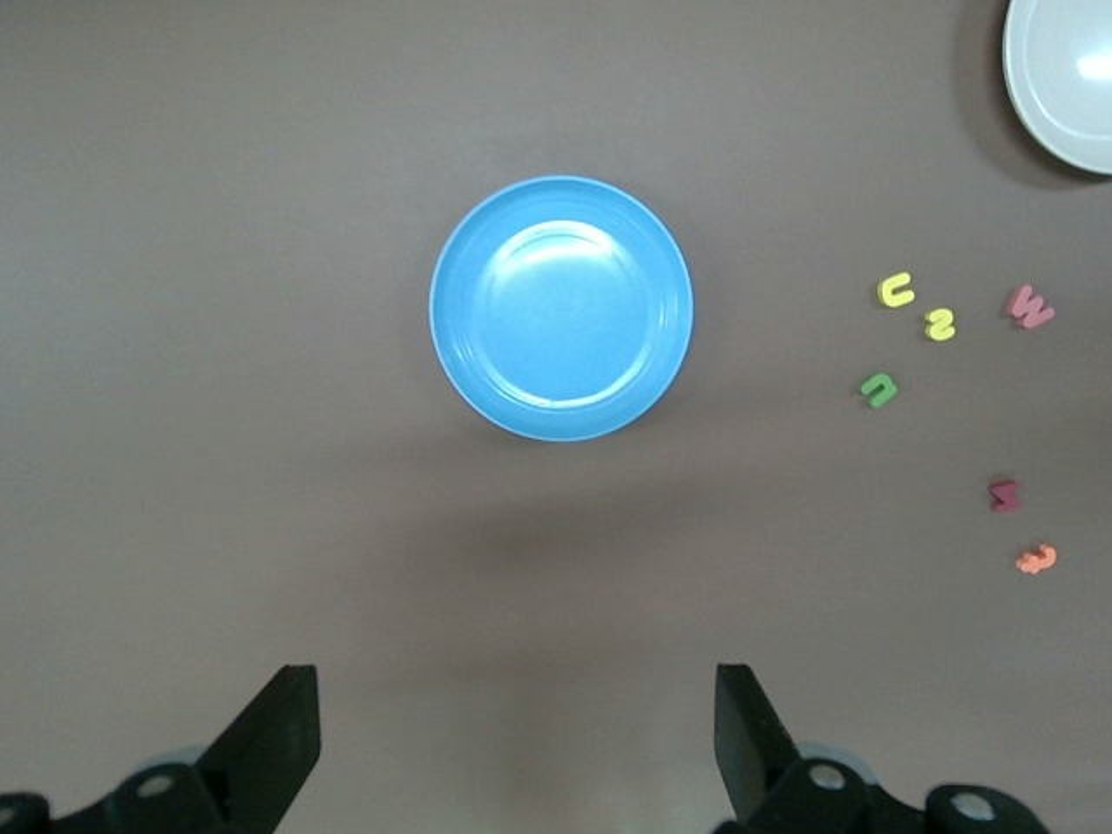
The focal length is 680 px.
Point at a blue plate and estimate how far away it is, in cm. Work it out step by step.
Pixel: (562, 285)
Endpoints: (561, 176), (561, 440)
Apparent size = 440 - 176 = 264 px
True size ≈ 19.7 cm
Distance = focal length × true size / apparent size = 680 × 19.7 / 264 = 50.7 cm
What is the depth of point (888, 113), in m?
0.505
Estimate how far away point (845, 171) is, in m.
0.513
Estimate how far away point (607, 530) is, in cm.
56.9
